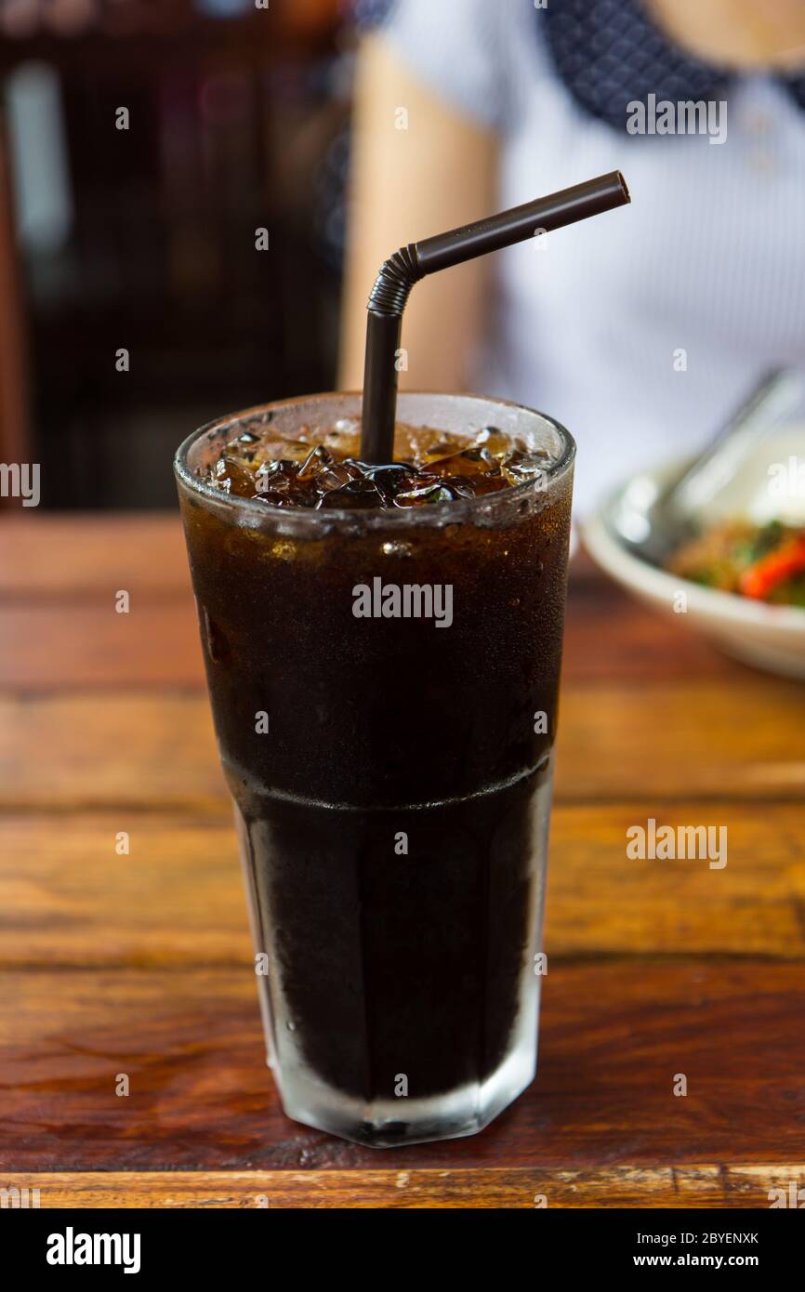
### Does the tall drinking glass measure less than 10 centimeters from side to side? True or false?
True

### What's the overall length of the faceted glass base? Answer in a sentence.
It measures roughly 6 centimeters.

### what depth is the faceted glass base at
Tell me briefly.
Somewhere near 46 centimeters.

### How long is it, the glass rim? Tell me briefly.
around 8 centimeters

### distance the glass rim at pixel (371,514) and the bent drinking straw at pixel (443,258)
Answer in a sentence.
That's roughly 6 centimeters.

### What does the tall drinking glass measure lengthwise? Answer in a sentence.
It comes to about 16 centimeters.

